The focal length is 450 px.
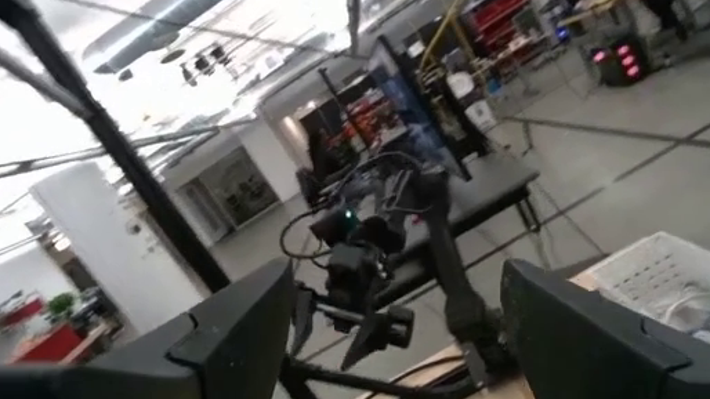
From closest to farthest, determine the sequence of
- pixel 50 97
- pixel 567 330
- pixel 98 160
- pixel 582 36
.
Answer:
pixel 567 330 → pixel 50 97 → pixel 98 160 → pixel 582 36

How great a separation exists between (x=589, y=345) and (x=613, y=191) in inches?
140.35

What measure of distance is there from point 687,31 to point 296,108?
432.4cm

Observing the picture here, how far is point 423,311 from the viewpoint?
10.147 feet

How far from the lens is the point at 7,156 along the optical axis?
11.907 ft

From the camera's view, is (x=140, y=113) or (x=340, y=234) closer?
(x=340, y=234)

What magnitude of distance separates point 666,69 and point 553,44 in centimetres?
134.2

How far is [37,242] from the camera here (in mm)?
4823

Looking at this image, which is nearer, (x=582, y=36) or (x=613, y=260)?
(x=613, y=260)

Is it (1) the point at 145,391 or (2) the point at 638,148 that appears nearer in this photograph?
(1) the point at 145,391

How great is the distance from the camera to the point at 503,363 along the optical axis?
0.866m

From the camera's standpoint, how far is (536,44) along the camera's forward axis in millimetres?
5568

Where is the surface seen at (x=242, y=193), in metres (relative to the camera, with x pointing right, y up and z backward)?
(-1.309, 0.064, -5.258)

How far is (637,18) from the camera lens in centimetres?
492.2

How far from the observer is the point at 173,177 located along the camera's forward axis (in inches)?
200.48

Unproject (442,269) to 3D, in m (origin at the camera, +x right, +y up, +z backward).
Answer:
(0.170, -0.137, -0.872)

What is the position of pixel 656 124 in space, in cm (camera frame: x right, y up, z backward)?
(245.5, 60.6, -362.0)

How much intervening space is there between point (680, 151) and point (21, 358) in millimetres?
4571

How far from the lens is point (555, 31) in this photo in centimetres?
543.7

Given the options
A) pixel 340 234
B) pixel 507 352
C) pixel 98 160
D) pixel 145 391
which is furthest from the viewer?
pixel 98 160

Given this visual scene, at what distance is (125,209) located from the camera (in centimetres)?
388.3

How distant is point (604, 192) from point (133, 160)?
10.706ft
